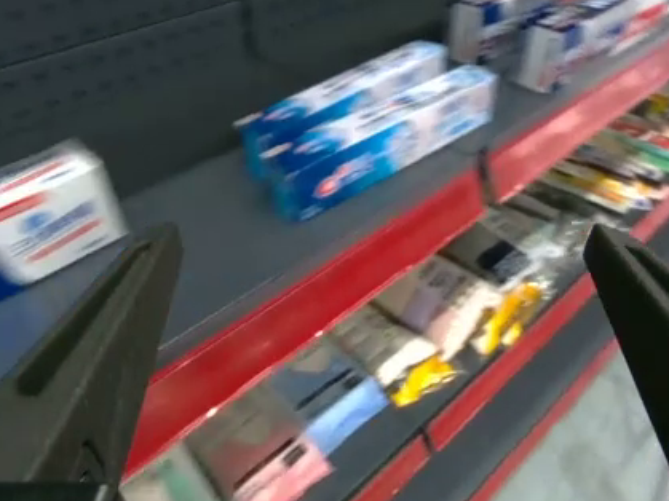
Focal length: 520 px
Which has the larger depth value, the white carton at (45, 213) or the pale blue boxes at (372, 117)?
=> The pale blue boxes is more distant.
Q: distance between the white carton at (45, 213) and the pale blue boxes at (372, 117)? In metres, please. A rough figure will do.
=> 0.22 metres or so.
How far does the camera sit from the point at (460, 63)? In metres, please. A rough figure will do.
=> It's about 0.53 metres away.
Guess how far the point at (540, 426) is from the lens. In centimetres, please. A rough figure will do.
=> Around 112 centimetres.
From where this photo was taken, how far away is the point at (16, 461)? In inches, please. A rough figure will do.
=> Its depth is about 3 inches.
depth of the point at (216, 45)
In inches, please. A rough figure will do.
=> About 22 inches.
